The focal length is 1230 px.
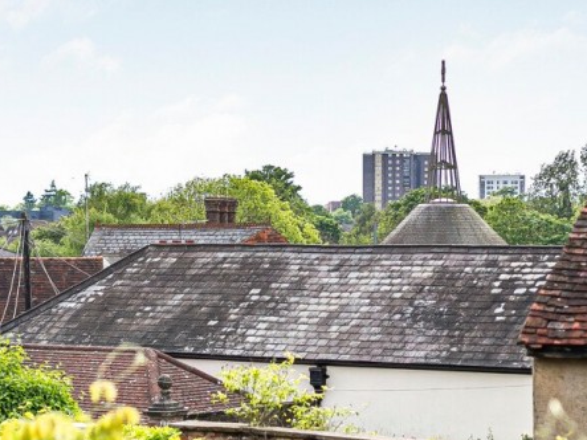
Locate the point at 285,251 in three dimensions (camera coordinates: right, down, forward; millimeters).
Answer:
(-197, 778, 30986)

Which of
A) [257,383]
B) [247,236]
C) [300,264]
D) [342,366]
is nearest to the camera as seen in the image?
[257,383]

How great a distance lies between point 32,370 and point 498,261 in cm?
1268

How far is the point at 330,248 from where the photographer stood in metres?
30.5

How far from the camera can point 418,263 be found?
94.4ft

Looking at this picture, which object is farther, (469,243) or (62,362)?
(469,243)

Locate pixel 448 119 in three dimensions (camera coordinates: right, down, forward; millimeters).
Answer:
(5982, -3857, 47079)

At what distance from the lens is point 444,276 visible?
27.9 metres

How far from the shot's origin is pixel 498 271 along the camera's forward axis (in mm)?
27810

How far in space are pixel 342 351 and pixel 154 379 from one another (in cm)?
474

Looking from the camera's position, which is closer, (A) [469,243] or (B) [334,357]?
(B) [334,357]

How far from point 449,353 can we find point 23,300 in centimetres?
2123

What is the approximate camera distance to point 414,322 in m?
26.4

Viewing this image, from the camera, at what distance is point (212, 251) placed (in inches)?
1257

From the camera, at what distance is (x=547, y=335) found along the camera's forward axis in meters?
13.9

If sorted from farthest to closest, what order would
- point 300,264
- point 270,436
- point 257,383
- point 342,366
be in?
point 300,264, point 342,366, point 257,383, point 270,436

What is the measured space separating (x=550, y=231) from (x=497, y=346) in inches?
2216

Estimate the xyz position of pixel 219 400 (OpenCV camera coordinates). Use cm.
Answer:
(-134, 326, 2239)

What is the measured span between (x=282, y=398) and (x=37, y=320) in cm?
1086

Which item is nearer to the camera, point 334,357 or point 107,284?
point 334,357

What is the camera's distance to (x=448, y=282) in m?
27.5

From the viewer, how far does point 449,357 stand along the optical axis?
24.8 meters

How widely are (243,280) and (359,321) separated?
4.07m
